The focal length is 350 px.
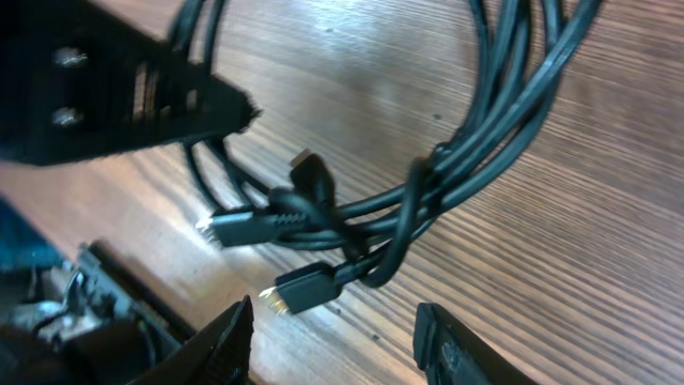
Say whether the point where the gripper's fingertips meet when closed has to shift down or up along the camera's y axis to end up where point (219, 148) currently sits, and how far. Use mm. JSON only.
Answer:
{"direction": "up", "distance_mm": 53}

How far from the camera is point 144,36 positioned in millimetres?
127

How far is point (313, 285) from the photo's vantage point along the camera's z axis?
0.418ft

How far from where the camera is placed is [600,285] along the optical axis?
0.188 metres

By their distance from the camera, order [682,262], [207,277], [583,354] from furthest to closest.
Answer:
[207,277], [583,354], [682,262]

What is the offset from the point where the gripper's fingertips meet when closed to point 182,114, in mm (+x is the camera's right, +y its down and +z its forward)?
(-61, -65, 41)

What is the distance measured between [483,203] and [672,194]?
88mm

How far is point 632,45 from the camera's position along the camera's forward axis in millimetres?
174

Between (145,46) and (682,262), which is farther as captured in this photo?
(682,262)

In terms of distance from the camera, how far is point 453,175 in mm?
121

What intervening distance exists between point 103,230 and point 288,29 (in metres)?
0.325

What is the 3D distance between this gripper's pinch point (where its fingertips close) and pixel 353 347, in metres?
0.187

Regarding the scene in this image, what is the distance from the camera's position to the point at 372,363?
0.839 feet

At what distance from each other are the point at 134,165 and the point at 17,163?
26.8 centimetres

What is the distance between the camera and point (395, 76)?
0.756 ft

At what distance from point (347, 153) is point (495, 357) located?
0.198 metres

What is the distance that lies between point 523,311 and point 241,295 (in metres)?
0.226

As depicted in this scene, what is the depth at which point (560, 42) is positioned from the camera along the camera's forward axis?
101 mm

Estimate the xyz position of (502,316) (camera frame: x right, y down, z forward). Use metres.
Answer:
(0.101, 0.077, 0.212)

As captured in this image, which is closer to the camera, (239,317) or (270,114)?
(239,317)

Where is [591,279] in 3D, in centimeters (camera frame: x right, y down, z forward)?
(14.0, 4.9, 19.0)

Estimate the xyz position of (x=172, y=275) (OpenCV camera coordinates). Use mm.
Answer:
(-170, 86, 354)

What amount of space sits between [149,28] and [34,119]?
0.270m

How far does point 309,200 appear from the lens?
132 millimetres

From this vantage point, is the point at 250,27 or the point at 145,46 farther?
the point at 250,27

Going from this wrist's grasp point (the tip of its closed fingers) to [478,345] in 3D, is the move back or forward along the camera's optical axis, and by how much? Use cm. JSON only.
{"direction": "back", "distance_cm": 2.7}

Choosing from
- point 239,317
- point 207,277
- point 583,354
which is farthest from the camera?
point 207,277
